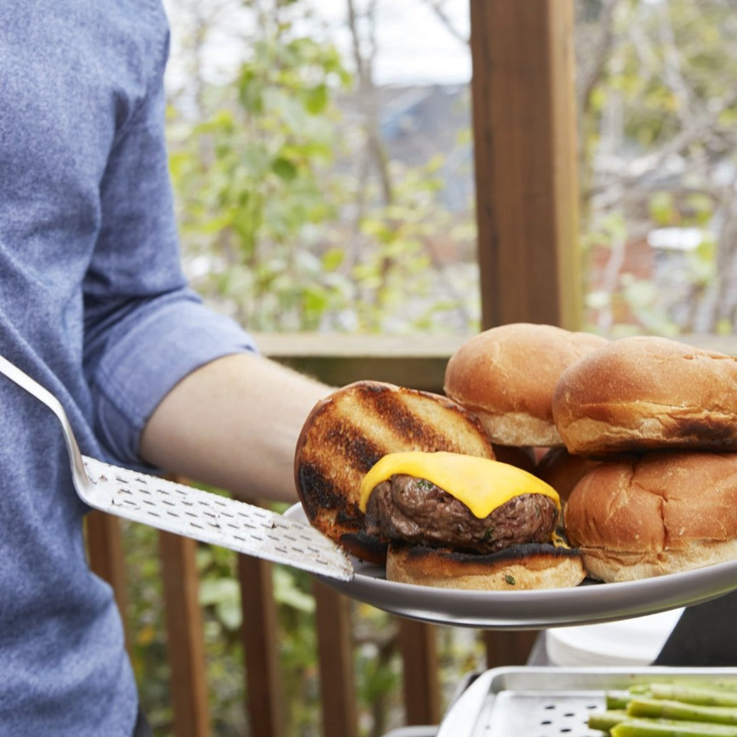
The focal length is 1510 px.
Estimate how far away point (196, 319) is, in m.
1.098
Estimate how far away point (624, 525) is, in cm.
77.3
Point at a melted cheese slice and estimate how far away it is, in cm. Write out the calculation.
Location: (461, 478)
Endpoints: (370, 469), (557, 491)
Span in pixels = √((557 - 370)² + (491 - 469)²) = 188 px
Actual span ≈ 9.3 cm
Depth = focal length · actual span / span in pixels = 1510 · 9.3 / 188 = 74.7 cm
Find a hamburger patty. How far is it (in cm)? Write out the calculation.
Location: (454, 518)
Endpoints: (367, 509), (554, 527)
Span in pixels = √((554 - 367)² + (527 - 509)²) = 188 px
Actual span ≈ 9.3 cm
Depth = focal length · actual span / span in pixels = 1510 · 9.3 / 188 = 74.7 cm
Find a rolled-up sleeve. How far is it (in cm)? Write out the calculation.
Location: (142, 285)
Endpoints: (139, 465), (162, 32)
Span in pixels = √((162 - 139)² + (465 - 32)²) = 434 px
Actual span ≈ 31.7 cm
Depth = focal length · actual span / span in pixels = 1510 · 31.7 / 434 = 110.3 cm
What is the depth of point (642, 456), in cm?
81.0
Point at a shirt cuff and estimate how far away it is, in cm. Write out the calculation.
Location: (157, 369)
Endpoints: (98, 435), (211, 312)
Span in pixels = √((211 - 98)² + (435 - 312)²) = 167 px
Actual span ≈ 12.1 cm
Depth = focal length · actual span / span in pixels = 1510 · 12.1 / 167 = 109.4 cm
